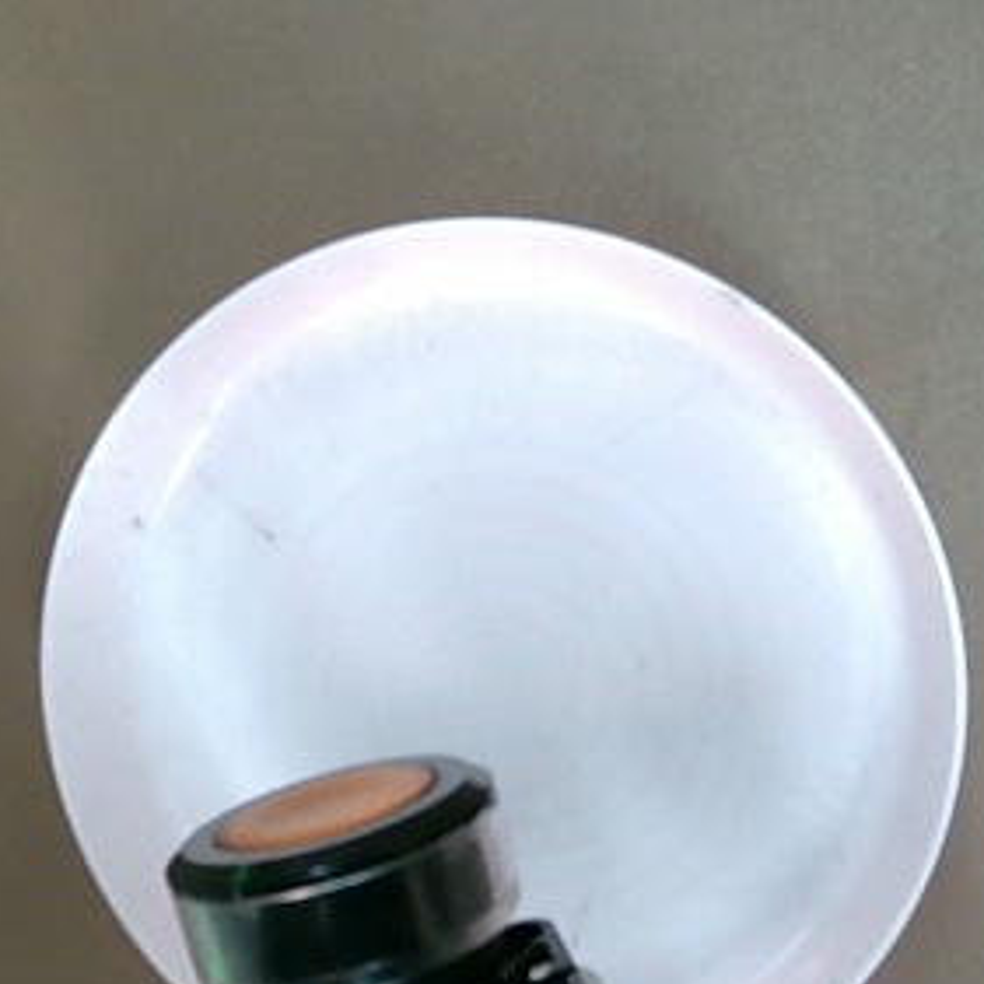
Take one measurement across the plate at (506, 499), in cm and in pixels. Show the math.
Actual size ≈ 18.6 cm
Edge pixels: (56, 545), (959, 773)
Apparent size = sqrt((959 - 56)^2 + (773 - 545)^2) = 931 px
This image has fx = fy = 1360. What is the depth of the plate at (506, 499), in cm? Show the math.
Depth = focal length * actual size / apparent size = 1360 * 18.6 / 931 = 27.2 cm
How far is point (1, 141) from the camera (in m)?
0.281
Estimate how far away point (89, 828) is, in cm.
28.9
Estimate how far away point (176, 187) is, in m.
0.276
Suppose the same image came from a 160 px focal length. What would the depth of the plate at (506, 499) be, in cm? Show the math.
Depth = focal length * actual size / apparent size = 160 * 18.6 / 931 = 3.2 cm
